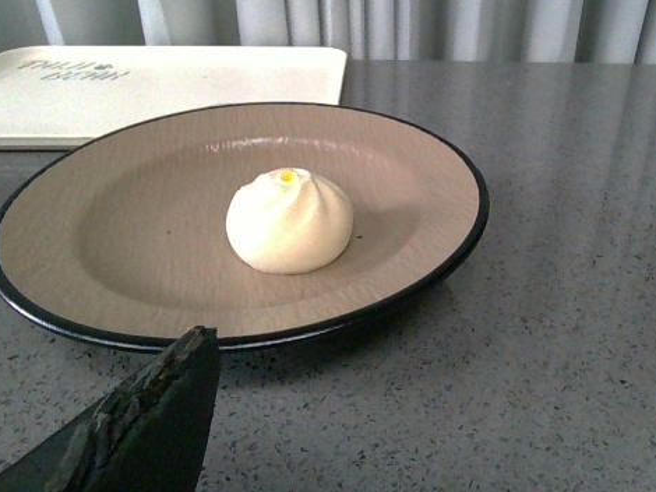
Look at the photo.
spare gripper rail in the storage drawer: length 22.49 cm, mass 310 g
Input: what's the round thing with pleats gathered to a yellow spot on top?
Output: a steamed bun or dumpling
Input: What is the distance that the fingertips are from the cream-white bun near (x=288, y=222)? No need to be exact. Tell me briefly.
Output: Roughly 148 millimeters.
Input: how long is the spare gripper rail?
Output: The spare gripper rail is 22.49 cm long.
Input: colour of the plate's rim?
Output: black
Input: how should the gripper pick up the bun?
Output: Close gently around its sides with light force, since it looks soft and could get squashed.
